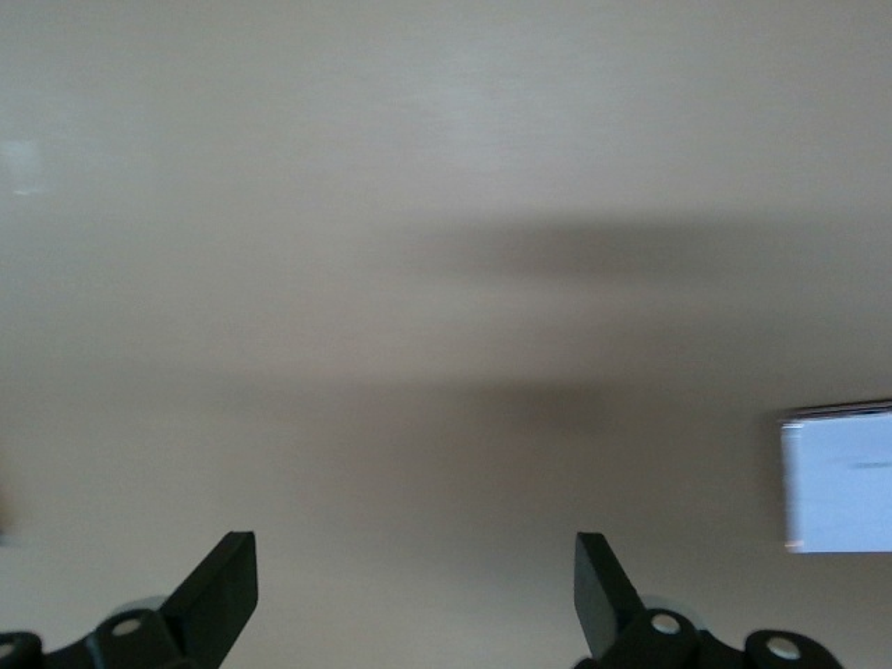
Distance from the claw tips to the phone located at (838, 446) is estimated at 25 cm.
